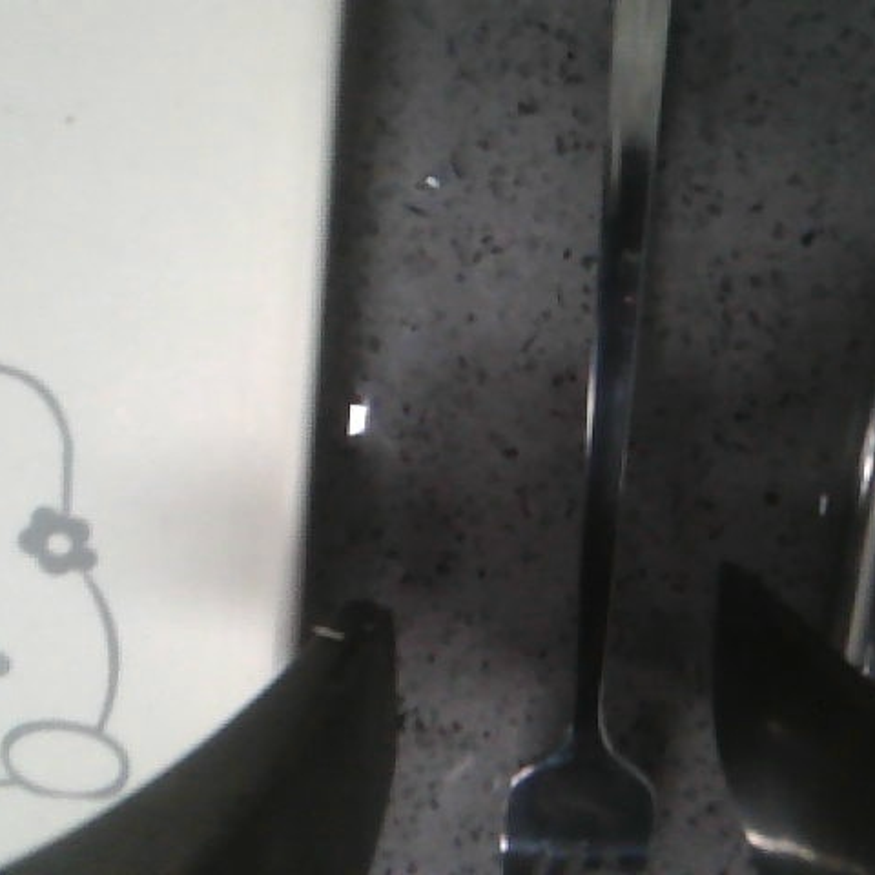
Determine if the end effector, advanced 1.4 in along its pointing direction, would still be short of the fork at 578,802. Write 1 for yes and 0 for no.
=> 0
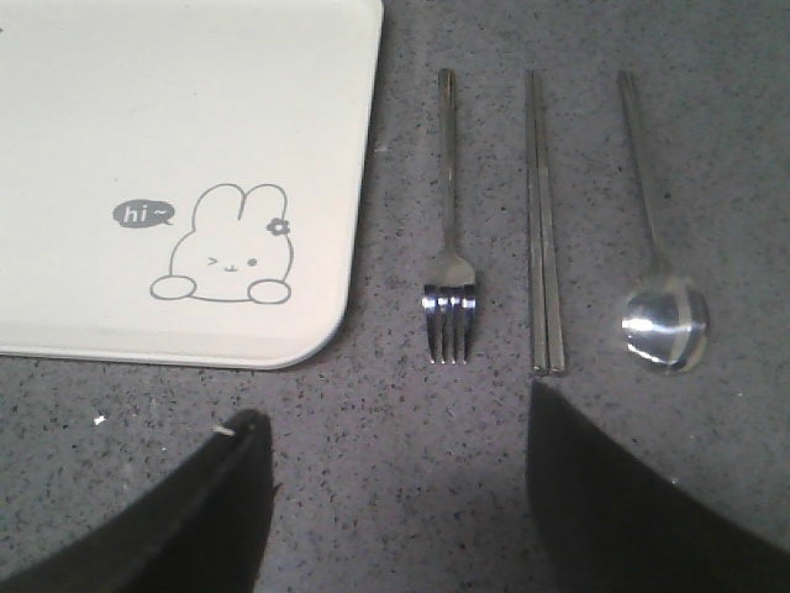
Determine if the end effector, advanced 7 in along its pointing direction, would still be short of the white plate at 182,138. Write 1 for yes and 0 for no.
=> 1
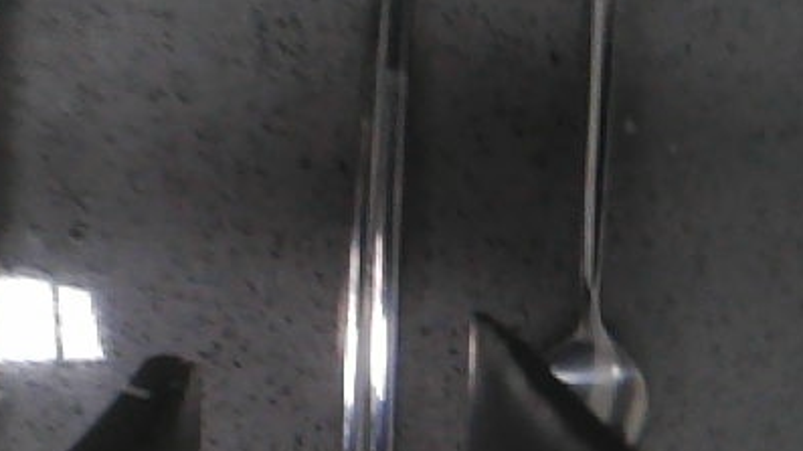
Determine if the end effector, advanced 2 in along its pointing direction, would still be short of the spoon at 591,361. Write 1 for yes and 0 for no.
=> 1
